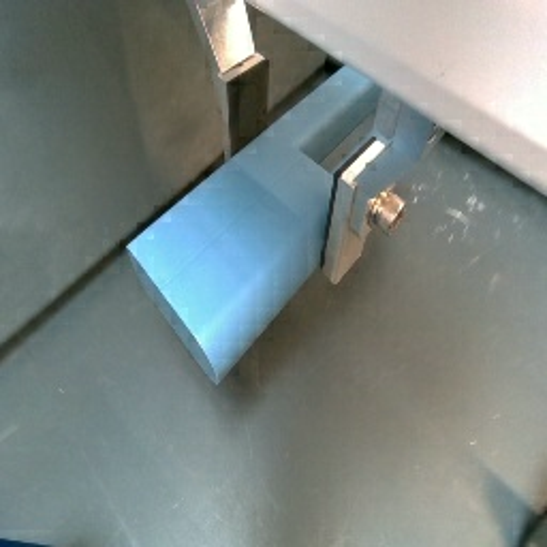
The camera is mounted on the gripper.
far object the surface at (214, 511) vs the surface at (526, 362): The surface at (526, 362)
far object the surface at (293, 434) vs the surface at (150, 332): The surface at (150, 332)
the surface at (541, 357) camera depth: 16.1 centimeters
distance the surface at (541, 357) to the surface at (526, 362): 0.8 centimeters
measured depth of the surface at (26, 464): 14.4 centimeters
the surface at (325, 409) z distance from camera: 15.2 centimeters
